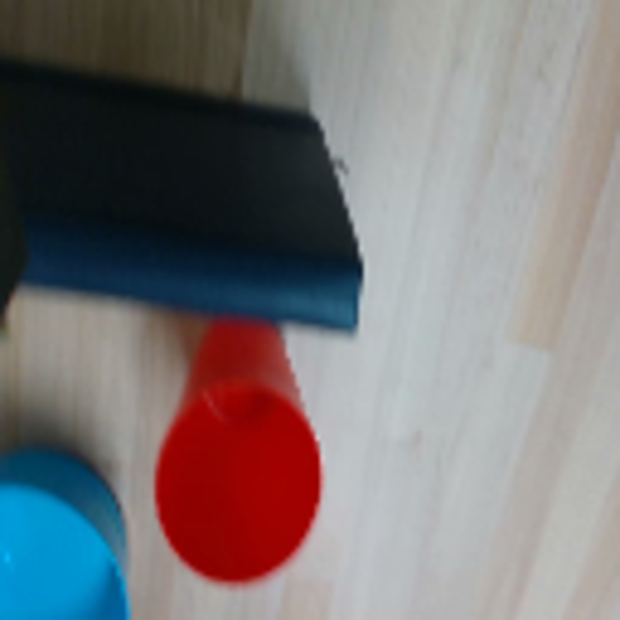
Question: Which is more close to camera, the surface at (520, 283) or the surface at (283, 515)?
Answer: the surface at (283, 515)

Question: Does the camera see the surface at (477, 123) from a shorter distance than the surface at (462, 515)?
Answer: yes

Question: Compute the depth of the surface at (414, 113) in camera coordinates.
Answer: 321 millimetres

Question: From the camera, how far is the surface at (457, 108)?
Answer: 321 millimetres

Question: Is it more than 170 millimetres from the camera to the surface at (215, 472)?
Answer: yes

